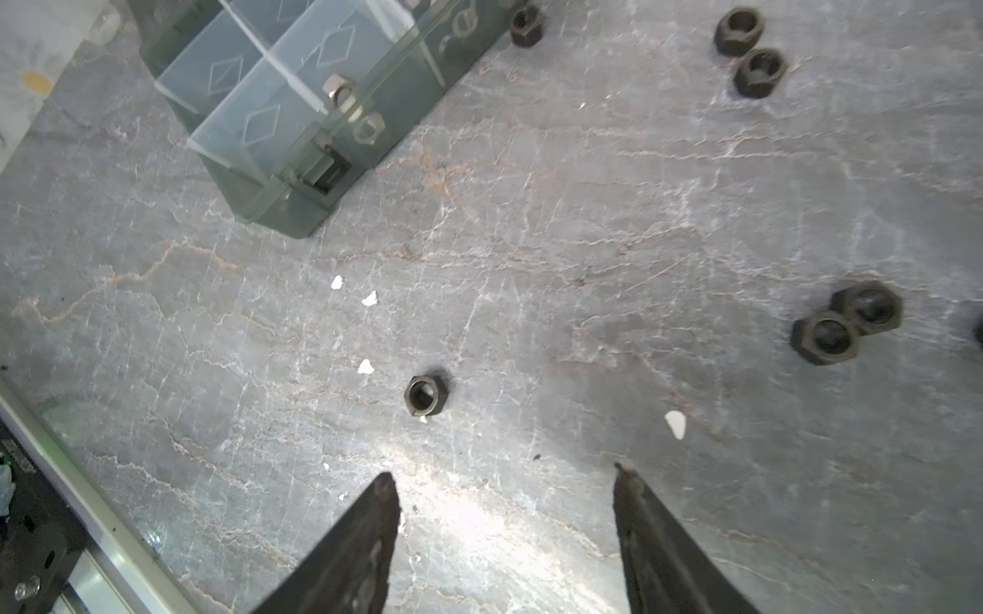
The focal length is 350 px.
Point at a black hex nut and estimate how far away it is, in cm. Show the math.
Pixel: (425, 395)
Opposite edges: (404, 397), (447, 393)
Span in the image = √((447 - 404)² + (397 - 393)²) = 43 px
Real span ≈ 2.5 cm
Distance from the camera = focal length × real span / span in the image = 350 × 2.5 / 43 = 20.3 cm
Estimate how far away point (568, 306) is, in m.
0.20
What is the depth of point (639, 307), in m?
0.19
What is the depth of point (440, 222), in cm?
22.7
